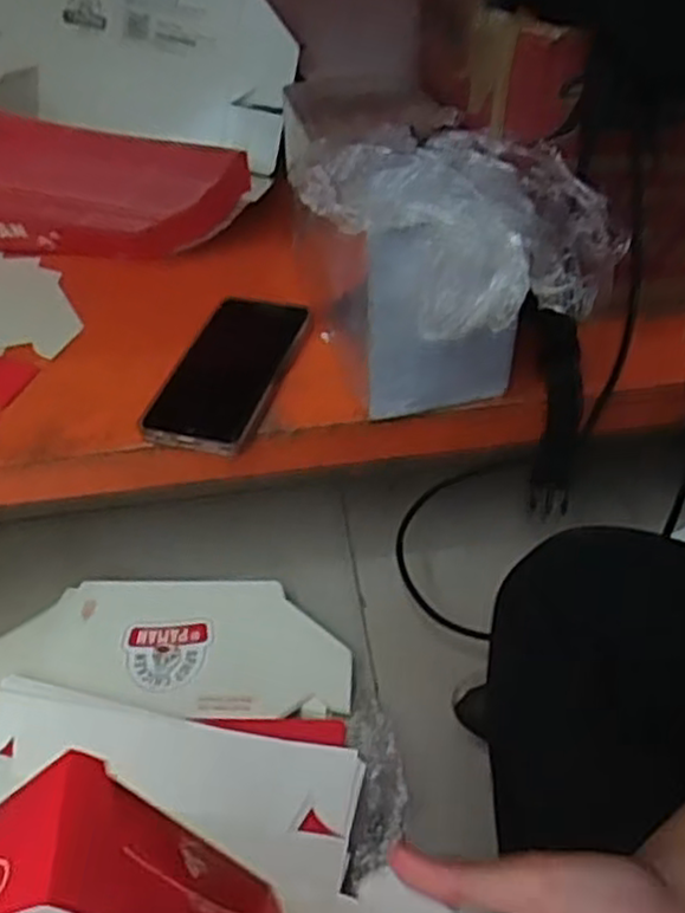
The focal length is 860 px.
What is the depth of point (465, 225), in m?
0.502
